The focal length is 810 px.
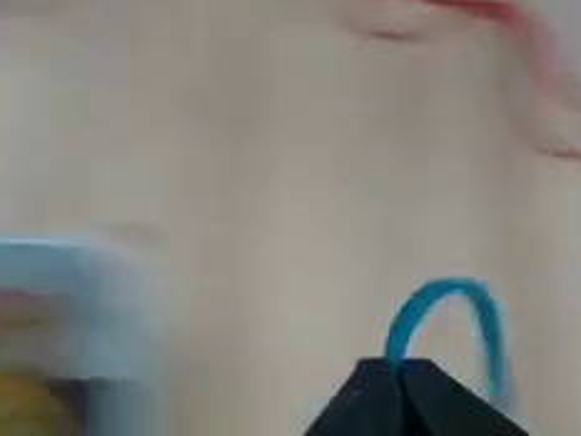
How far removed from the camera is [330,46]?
35.9 cm

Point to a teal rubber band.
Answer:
(447,317)

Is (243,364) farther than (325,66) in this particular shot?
No

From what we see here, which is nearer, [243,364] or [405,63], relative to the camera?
[243,364]

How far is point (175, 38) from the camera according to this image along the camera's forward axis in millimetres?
360

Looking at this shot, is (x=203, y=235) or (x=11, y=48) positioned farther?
(x=11, y=48)

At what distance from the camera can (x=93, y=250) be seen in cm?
32.6

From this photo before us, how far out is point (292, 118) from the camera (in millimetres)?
346

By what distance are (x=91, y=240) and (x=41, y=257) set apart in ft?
0.25

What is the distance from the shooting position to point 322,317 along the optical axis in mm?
316

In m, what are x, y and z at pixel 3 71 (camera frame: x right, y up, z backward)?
(-0.124, 0.064, -0.354)

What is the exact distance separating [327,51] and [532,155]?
99 millimetres

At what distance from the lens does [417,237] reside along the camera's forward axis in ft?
1.07

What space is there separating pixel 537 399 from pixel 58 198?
0.679ft

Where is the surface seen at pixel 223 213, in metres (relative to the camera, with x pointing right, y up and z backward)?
(-0.027, 0.002, -0.331)

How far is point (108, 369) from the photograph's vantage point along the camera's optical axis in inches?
12.00

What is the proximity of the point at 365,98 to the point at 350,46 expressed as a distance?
0.03m

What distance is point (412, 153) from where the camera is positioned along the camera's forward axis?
13.42 inches
